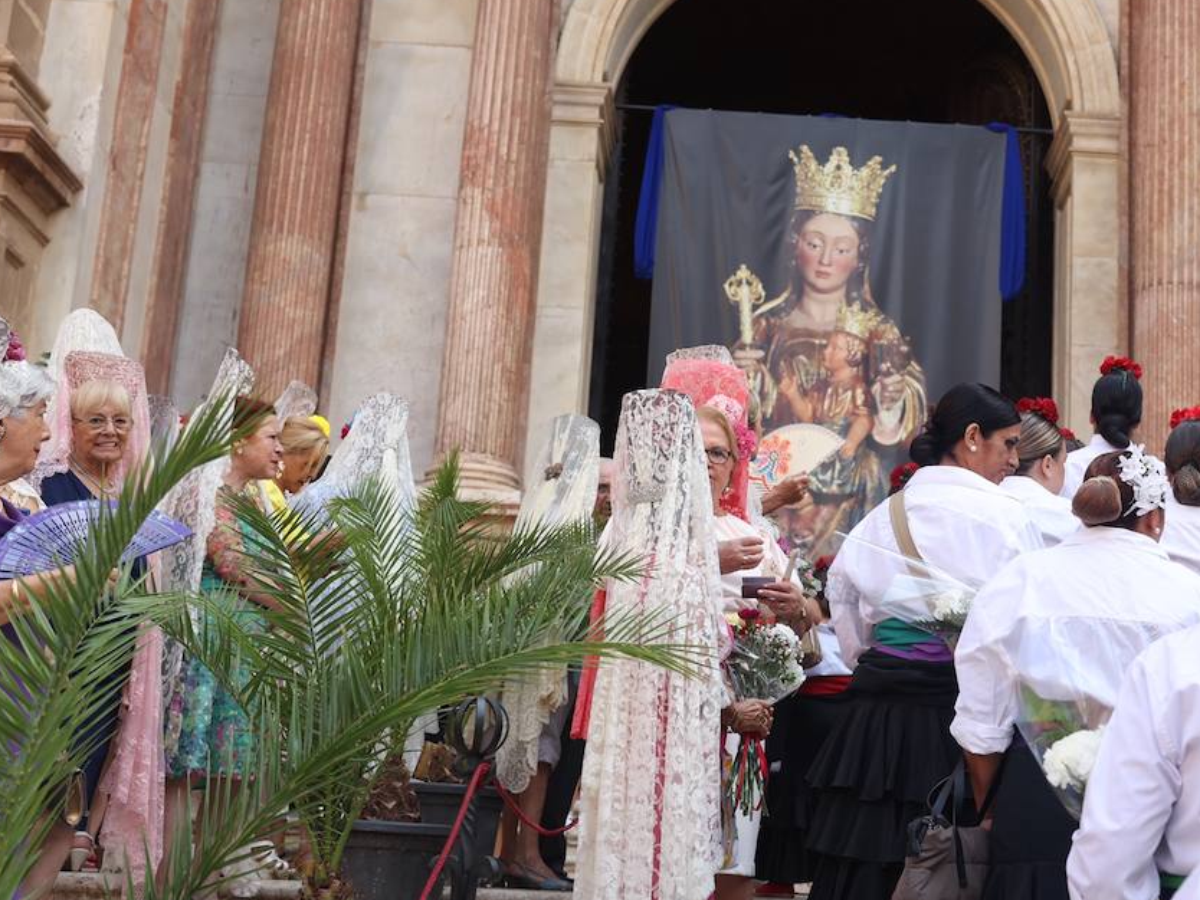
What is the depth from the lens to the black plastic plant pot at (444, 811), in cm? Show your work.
Opposite edges: (417, 805), (502, 805)
True span across the view ≈ 33.2 cm
Span in the image = 502 - 417 = 85 px
Focal length ≈ 1720 px
Depth = focal length · true span / span in the image = 1720 · 33.2 / 85 = 671.8 cm
